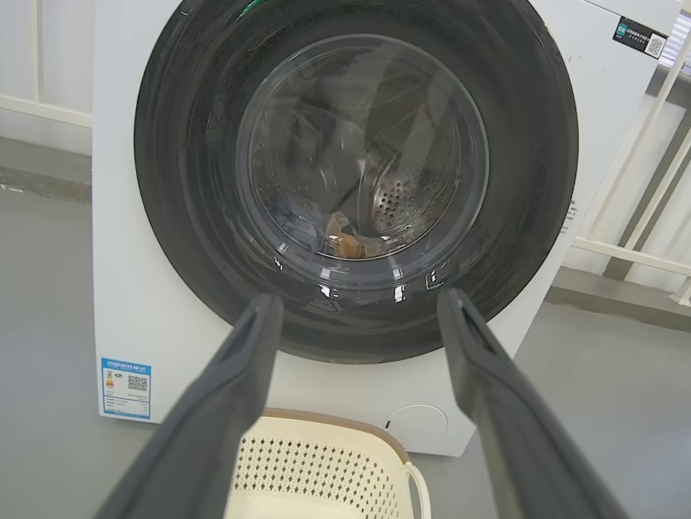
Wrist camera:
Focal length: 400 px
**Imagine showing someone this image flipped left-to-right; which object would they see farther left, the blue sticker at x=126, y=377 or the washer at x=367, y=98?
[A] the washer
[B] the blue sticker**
[A] the washer

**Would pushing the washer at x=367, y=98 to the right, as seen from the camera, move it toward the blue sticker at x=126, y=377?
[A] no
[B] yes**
[A] no

